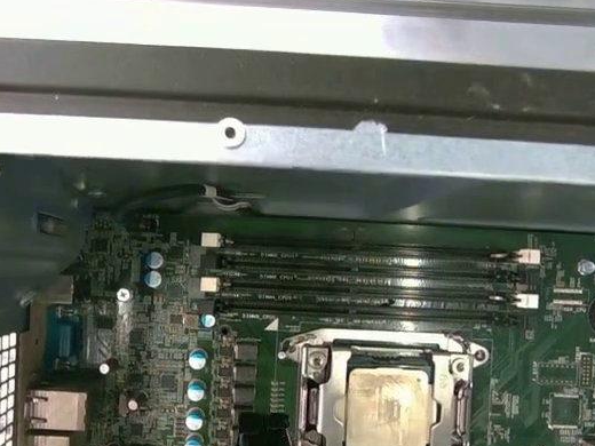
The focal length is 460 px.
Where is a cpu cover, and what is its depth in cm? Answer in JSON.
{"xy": [326, 403], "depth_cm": 21.5}
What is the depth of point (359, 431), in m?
0.214
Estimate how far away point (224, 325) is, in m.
0.221
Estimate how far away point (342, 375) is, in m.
0.215
